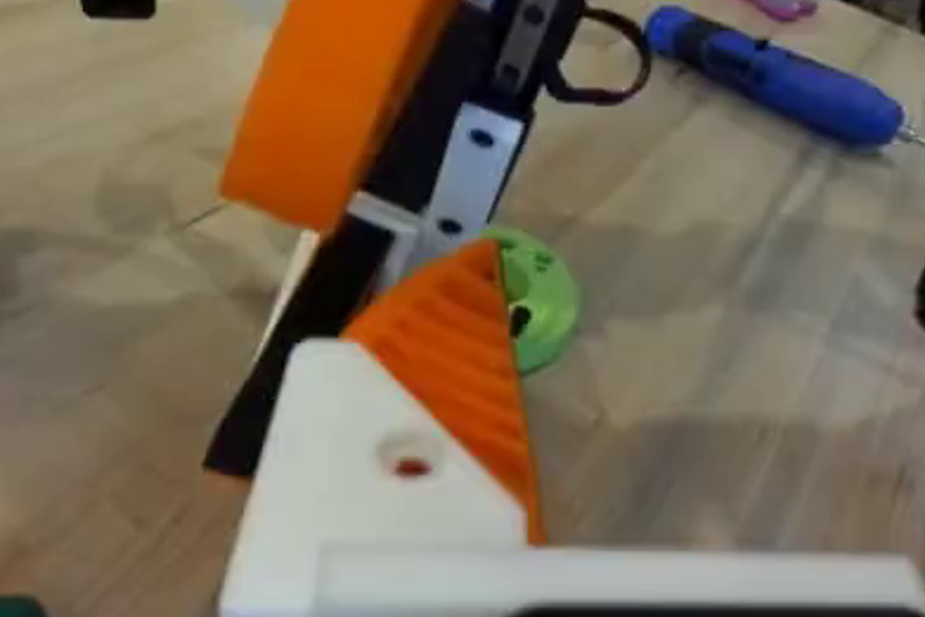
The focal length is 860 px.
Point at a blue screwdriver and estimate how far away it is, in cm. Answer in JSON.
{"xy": [824, 98], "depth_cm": 62.0}
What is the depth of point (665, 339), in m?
0.42
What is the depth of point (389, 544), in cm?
9.5
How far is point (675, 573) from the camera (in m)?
0.09
